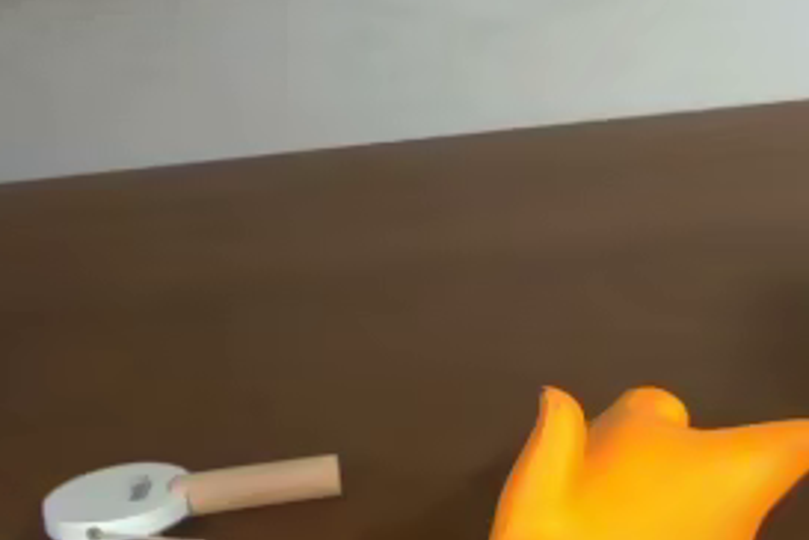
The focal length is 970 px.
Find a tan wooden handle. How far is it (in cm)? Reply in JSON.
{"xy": [285, 482], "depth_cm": 34.0}
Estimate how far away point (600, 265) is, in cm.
47.0
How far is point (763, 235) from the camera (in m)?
0.478
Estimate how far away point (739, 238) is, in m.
0.477
